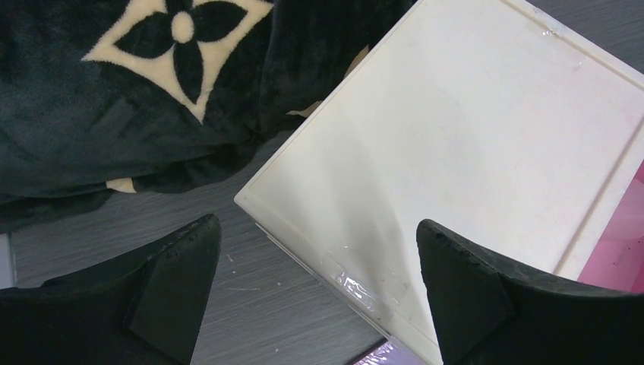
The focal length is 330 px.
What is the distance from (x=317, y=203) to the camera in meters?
0.178

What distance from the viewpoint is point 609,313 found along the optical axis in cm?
4.9

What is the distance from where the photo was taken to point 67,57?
0.829 feet

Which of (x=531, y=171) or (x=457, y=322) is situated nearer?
(x=457, y=322)

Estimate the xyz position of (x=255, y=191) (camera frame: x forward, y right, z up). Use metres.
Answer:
(0.177, -0.036, -0.004)

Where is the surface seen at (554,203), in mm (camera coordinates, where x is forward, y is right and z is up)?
(185, 133, -11)

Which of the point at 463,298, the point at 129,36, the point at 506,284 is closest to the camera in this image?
the point at 506,284

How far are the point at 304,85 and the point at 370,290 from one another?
0.232m

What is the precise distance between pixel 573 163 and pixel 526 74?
6.3 centimetres

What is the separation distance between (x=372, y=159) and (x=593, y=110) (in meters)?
0.145

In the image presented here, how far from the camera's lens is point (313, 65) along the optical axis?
0.318m

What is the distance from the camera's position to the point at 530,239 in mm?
179

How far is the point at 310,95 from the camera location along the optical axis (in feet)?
1.159

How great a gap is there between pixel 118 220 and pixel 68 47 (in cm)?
22.1

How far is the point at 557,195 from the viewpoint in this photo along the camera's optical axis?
0.186 meters

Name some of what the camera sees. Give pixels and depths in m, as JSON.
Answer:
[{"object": "cream box", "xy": [471, 137], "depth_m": 0.194}]

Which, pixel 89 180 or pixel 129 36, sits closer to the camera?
pixel 129 36

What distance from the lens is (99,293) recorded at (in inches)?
2.67
